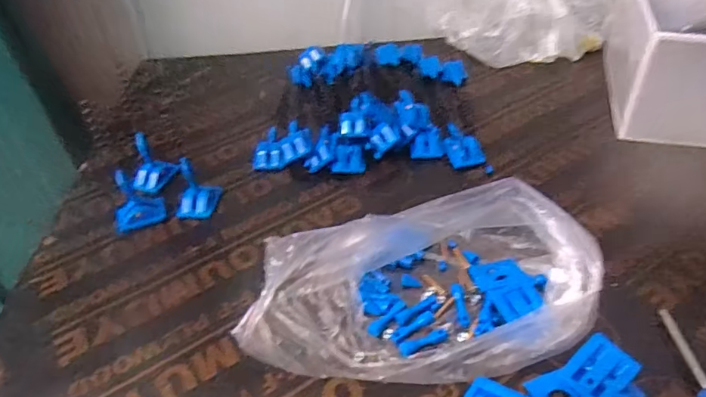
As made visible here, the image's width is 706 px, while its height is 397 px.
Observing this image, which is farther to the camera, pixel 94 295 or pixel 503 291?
pixel 94 295

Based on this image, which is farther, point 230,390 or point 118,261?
point 118,261

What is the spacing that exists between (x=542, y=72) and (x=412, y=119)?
232mm

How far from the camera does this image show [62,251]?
1.599 feet

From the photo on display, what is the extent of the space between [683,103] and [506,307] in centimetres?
32.4

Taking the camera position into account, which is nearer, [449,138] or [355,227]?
[355,227]

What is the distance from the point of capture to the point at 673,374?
350 millimetres

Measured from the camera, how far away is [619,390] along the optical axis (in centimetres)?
33.1

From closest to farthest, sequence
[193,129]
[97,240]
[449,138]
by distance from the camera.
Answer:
[97,240] → [449,138] → [193,129]

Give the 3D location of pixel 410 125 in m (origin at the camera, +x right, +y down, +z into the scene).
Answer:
(0.063, -0.081, 0.562)

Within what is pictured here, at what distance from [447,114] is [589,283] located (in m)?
0.314

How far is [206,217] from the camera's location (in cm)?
51.3

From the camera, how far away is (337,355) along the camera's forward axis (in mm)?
377

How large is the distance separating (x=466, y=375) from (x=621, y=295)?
0.151 meters

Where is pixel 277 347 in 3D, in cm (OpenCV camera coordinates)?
(-5.5, 10.8, 36.6)

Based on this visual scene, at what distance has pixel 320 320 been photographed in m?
0.400

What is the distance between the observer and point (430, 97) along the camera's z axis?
648 mm

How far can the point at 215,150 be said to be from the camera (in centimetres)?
60.9

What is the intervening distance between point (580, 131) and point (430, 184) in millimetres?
198

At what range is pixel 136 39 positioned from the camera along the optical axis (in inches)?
29.65

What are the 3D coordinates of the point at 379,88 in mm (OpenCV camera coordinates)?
(34, -138, 646)

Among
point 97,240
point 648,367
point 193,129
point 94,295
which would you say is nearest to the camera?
point 648,367

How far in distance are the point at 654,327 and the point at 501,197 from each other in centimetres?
15.0
